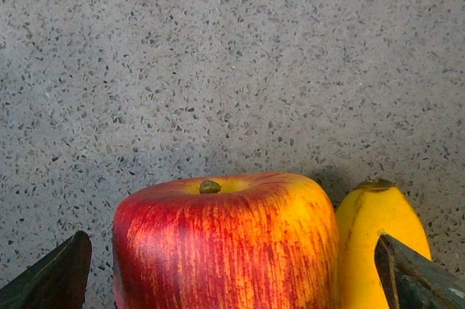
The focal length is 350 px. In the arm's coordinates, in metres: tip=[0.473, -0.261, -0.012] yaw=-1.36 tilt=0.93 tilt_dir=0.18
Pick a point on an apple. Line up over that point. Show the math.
Apple: at (225, 268)
Going straight down, the gripper lands at: (227, 243)
Error right in the picture ≈ -0.003 m
Error up in the picture ≈ -0.011 m
Picture right, in the arm's axes = (cos(yaw), sin(yaw)) = (cos(-1.36), sin(-1.36)) = (0.209, -0.978)
Picture up, in the arm's axes = (-sin(yaw), cos(yaw)) = (0.978, 0.209)
Move = error right · picture right + error up · picture up = -0.003 · (0.209, -0.978) + (-0.011) · (0.978, 0.209) = (-0.011, 0.001) m
Goal = tip + move = (0.473, -0.261) + (-0.011, 0.001) = (0.462, -0.260) m
Distance to move = √((-0.011)² + 0.001²) = 0.011 m
Lined up before moving (within 0.02 m)? 0.011 < 0.02, so yes
